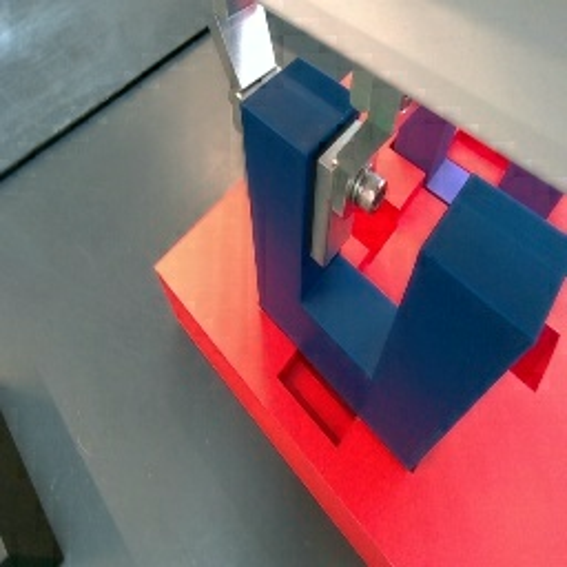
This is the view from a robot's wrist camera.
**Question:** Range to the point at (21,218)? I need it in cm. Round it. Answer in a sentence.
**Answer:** The camera is separated from the point at (21,218) by 31 cm.

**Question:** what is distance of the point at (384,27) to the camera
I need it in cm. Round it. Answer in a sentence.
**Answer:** The point at (384,27) sits 7 cm from the camera.

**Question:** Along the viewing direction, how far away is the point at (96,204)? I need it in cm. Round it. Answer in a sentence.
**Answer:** The point at (96,204) lies at roughly 31 cm from the camera.

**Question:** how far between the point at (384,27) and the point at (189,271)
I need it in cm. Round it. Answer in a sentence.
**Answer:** A straight line from the point at (384,27) to the point at (189,271) would be 17 cm long.

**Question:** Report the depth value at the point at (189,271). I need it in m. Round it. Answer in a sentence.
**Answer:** The point at (189,271) lies at roughly 0.21 m from the camera.

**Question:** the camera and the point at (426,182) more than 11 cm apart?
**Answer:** Yep

